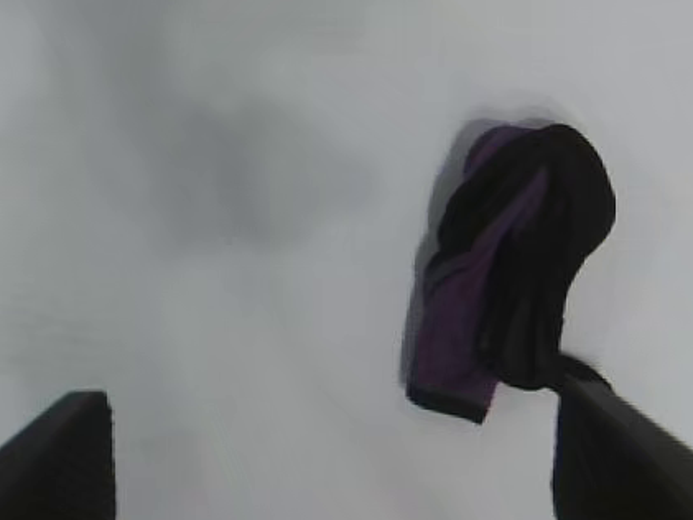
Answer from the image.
Estimate the camera's range to the surface at column 532, row 461. Measure in mm. Reply in plain English.
Answer:
Somewhere near 364 millimetres.
Estimate the camera's range to the surface at column 254, row 242. Measure in mm. Reply in plain English.
Answer:
Somewhere near 389 millimetres.
Estimate the camera's range to the surface at column 614, row 157. Measure in mm. Reply in plain English.
Answer:
Somewhere near 353 millimetres.
